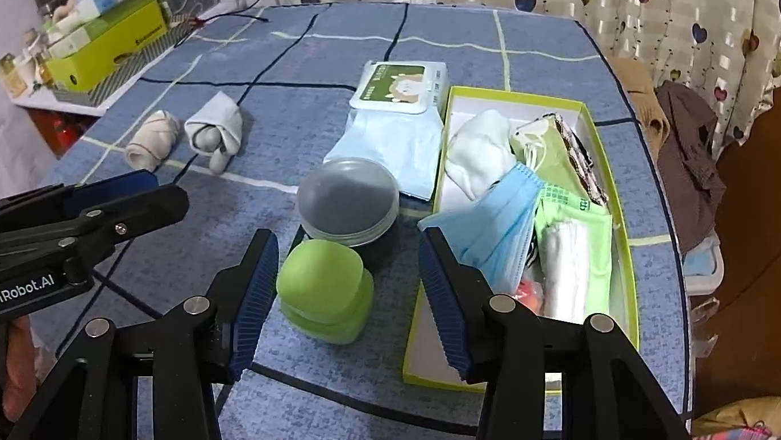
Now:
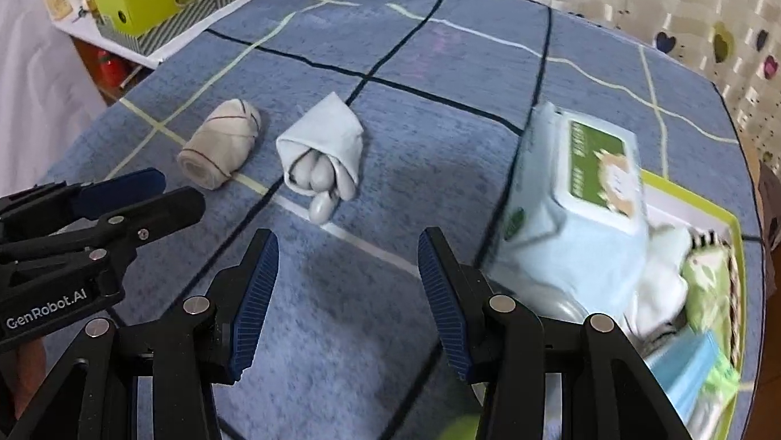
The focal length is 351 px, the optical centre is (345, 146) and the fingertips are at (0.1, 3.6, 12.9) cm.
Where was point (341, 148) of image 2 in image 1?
[223, 119]
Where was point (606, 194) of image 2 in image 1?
[392, 94]
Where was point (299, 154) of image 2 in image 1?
[198, 129]
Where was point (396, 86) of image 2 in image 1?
[273, 84]
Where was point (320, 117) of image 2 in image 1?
[211, 105]
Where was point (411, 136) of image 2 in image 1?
[282, 113]
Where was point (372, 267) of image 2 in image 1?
[253, 191]
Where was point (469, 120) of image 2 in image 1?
[324, 92]
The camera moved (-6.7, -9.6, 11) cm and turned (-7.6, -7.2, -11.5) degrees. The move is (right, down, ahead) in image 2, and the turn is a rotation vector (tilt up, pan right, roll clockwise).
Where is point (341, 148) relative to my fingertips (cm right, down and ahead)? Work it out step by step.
Same point in image 1: (223, 119)
Lens distortion: small
Corrected for the turn = (223, 119) rotated by (7.6, 7.2, 11.5) degrees = (280, 54)
Disparity in y = 54 - 148 = -94 px
Pixels from centre = 54 - 146 = -92 px
Depth = (focal length * move down - pixels from centre * move ahead) / disparity = (351 * (-9.6) - (-92) * 11) / (-94) = (-3369.6 - (-1012)) / (-94) = -2357.6 / (-94) = 25.1 cm
Right of the camera = (x - centre x) * depth / focal length = (341 - 345) * 25.1 / 351 = -0.3 cm
Down from the camera = (y - centre y) * depth / focal length = (148 - 146) * 25.1 / 351 = 0.1 cm
From the fingertips = (right, down, depth) - fingertips = (-0.3, 0.1, 25.1) - (0.1, 3.6, 12.9) = (-0.4, -3.5, 12.2) cm
Is that point where the fingertips would close? no
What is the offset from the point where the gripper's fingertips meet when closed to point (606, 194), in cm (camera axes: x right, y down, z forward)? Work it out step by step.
Same point in image 1: (392, 94)
Lens distortion: too large to triangulate
Estimated depth: about 16.2 cm
Right of the camera: about 15.2 cm
Down from the camera: about 2.8 cm
From the fingertips = (right, down, depth) - fingertips = (15.2, 2.8, 16.2) - (0.1, 3.6, 12.9) = (15.1, -0.8, 3.3) cm
Is that point where the fingertips would close? no
